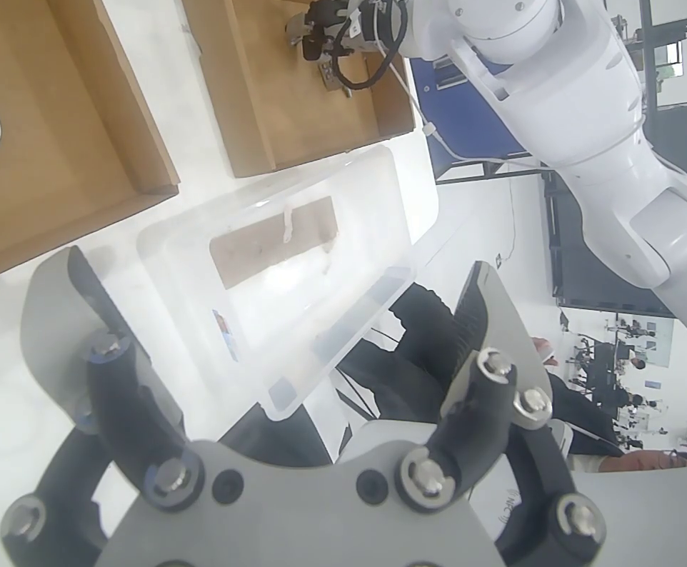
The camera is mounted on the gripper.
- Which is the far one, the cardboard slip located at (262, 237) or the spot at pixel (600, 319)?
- The spot at pixel (600, 319).
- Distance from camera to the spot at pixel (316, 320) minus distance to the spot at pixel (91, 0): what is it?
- 0.3 metres.
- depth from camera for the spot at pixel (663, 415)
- 5.7 metres.
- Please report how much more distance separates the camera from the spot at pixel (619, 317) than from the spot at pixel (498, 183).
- 1.6 metres.
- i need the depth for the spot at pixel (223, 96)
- 0.3 metres.
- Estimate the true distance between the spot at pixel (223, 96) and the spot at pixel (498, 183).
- 3.5 metres.
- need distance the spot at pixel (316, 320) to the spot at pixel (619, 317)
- 5.9 metres.
